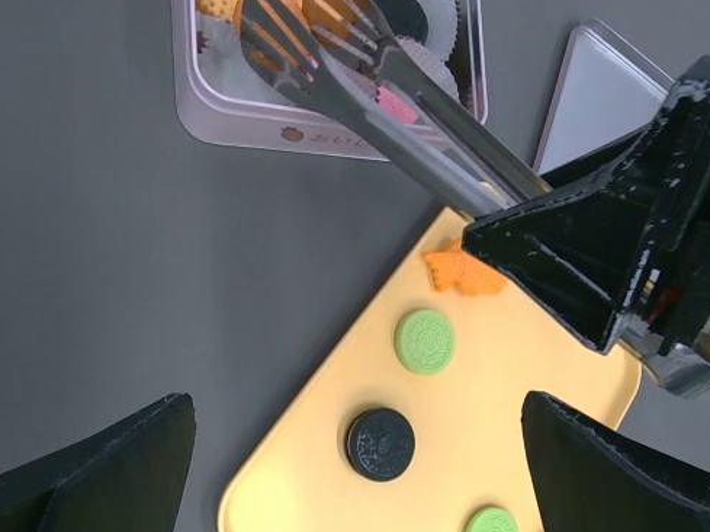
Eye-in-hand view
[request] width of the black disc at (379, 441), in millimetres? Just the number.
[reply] 45
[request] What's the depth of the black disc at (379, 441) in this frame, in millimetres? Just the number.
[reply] 354
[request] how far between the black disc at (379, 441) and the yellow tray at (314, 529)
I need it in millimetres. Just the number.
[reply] 67
